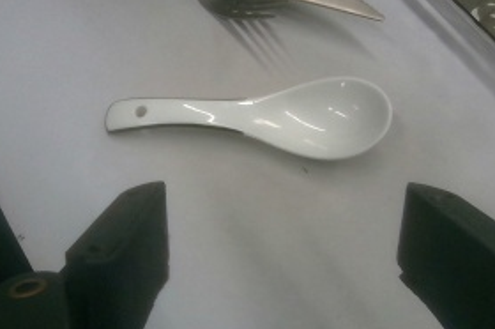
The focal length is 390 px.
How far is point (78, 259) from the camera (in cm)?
6.8
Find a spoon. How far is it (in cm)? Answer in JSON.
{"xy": [322, 119], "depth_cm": 19.3}
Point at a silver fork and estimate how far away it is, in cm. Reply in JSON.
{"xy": [232, 0], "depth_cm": 21.6}
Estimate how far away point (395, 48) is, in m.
0.21
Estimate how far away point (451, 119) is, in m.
0.20
